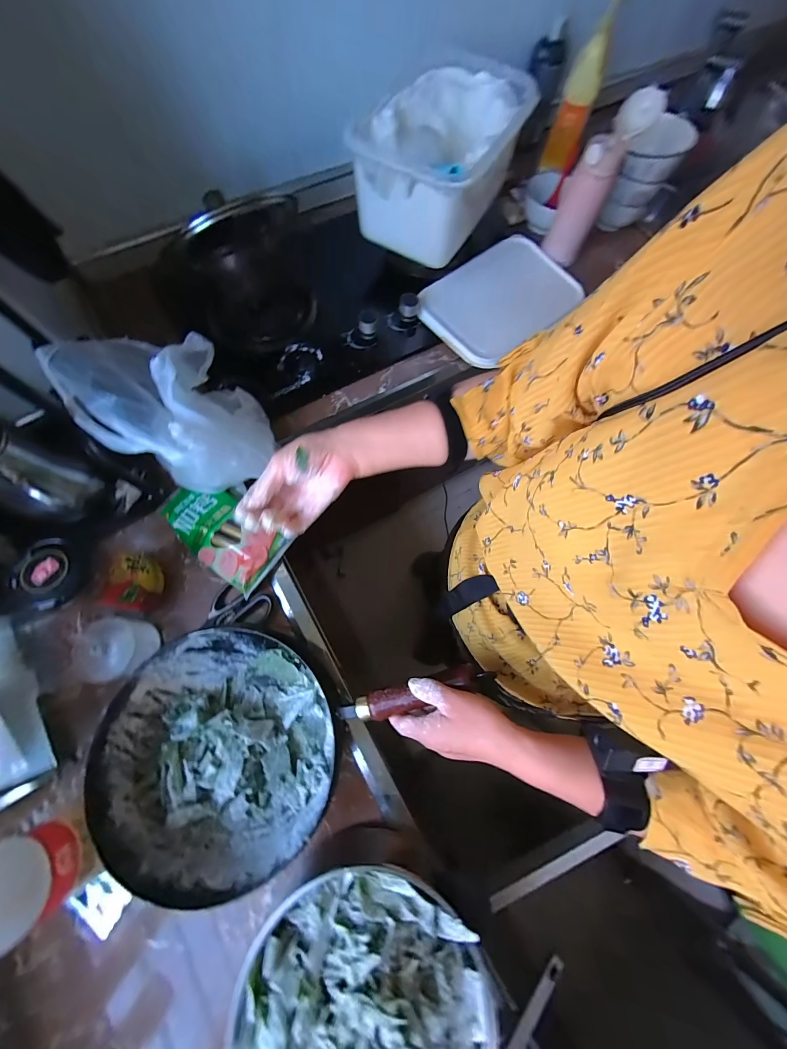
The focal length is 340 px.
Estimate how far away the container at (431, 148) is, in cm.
60.9
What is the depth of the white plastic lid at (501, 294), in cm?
68.8
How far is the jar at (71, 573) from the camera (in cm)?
45.0
